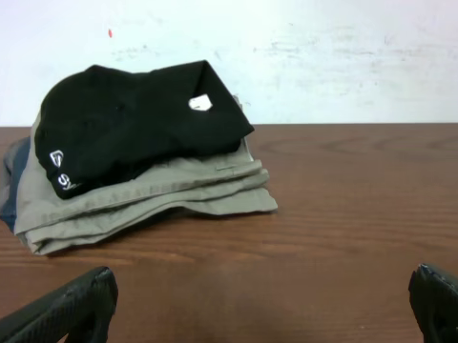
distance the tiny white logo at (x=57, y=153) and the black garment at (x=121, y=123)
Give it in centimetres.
Straight line: 6.9 centimetres.

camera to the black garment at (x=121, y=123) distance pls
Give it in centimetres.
Depth: 33.4 centimetres.

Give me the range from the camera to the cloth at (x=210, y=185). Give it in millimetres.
356 millimetres.

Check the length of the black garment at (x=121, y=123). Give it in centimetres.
Around 23.1 centimetres, longest side.

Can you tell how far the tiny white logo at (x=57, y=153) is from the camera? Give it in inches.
I'd estimate 12.3 inches.

